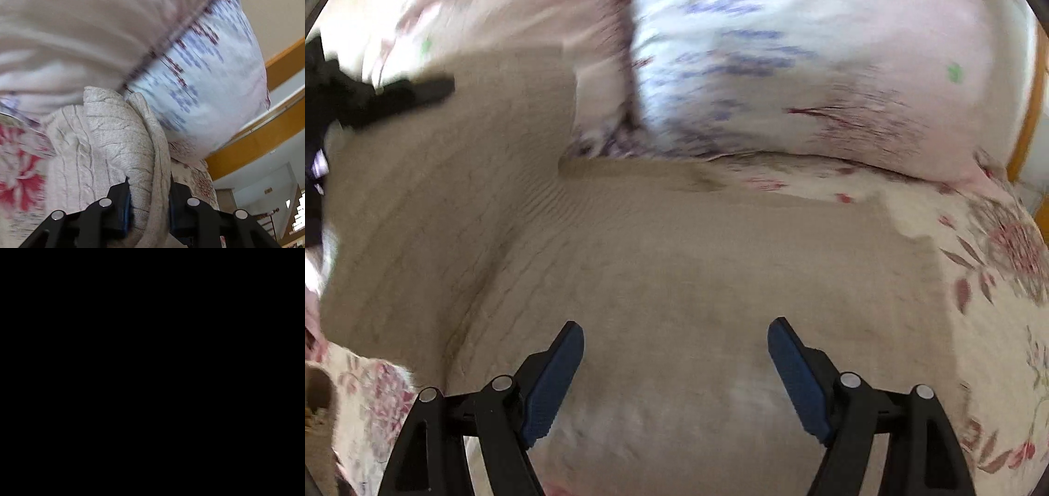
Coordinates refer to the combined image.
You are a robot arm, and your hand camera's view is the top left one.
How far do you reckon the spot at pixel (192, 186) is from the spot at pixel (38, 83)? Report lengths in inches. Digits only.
20
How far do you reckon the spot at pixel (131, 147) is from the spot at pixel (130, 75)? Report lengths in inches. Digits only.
6
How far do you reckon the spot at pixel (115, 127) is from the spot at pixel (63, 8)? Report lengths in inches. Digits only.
5
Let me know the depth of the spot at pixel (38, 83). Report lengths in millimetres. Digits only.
144
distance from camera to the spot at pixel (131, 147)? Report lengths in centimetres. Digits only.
11
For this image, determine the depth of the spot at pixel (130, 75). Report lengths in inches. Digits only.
10
